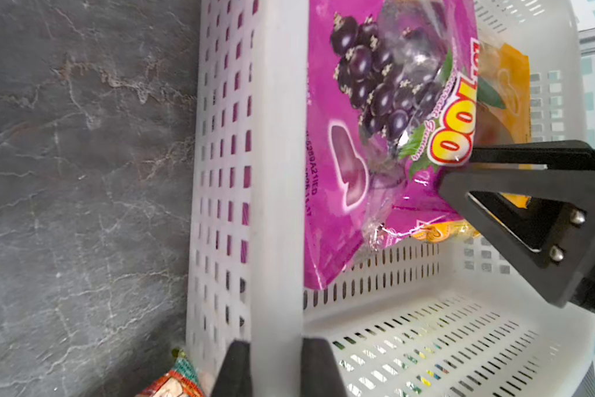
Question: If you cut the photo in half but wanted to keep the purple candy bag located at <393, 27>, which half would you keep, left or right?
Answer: right

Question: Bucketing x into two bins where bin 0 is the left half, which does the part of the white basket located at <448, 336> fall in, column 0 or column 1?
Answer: column 1

